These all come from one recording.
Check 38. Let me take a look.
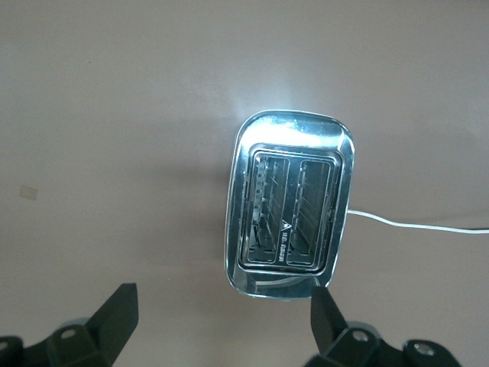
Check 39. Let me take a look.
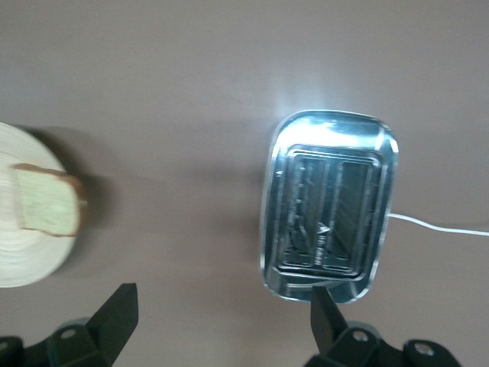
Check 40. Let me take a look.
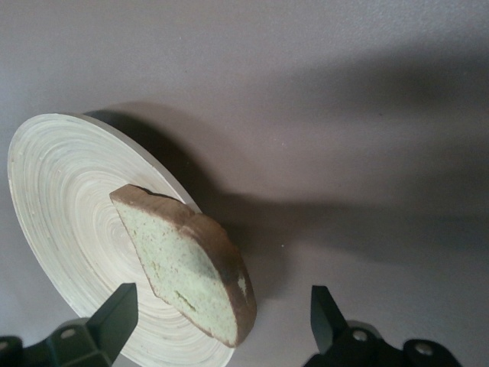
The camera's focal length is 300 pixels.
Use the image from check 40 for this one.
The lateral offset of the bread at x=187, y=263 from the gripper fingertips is 29 millimetres left.
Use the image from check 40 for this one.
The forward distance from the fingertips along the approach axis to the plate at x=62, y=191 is 164 millimetres.
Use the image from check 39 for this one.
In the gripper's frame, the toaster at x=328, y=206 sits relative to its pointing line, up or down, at 8 millimetres up.
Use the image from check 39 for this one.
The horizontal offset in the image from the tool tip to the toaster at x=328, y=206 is 116 millimetres right.
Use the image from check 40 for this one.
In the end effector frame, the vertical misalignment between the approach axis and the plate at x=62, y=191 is 34 millimetres up.
